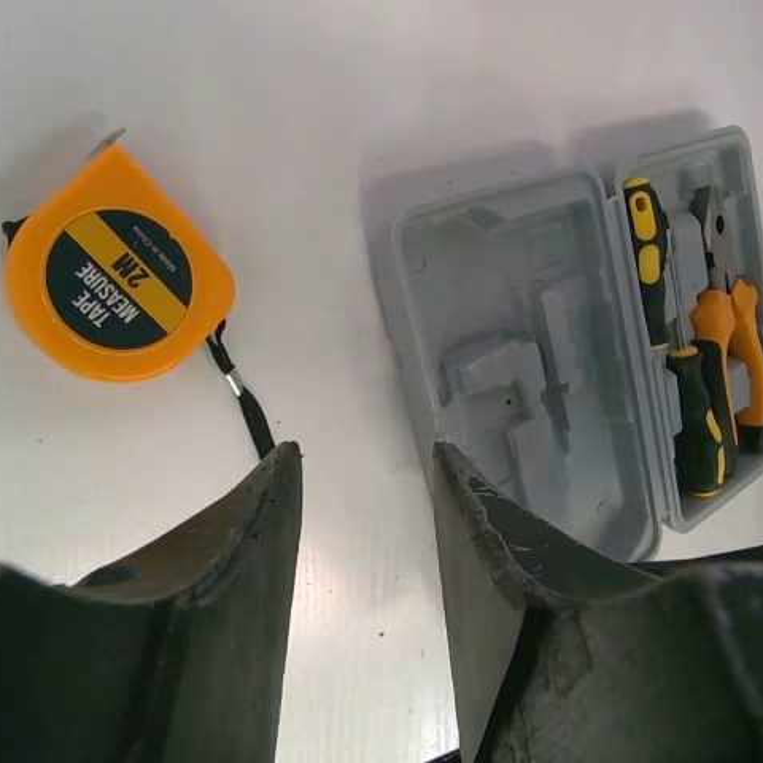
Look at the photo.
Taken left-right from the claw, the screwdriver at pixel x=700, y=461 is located 0.180 m right.
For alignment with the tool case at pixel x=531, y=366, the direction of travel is right.
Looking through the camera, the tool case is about 0.275 m away.
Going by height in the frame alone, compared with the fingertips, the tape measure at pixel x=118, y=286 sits higher.
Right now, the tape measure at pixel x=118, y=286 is 0.092 m from the gripper tips.
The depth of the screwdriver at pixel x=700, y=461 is 0.335 m.
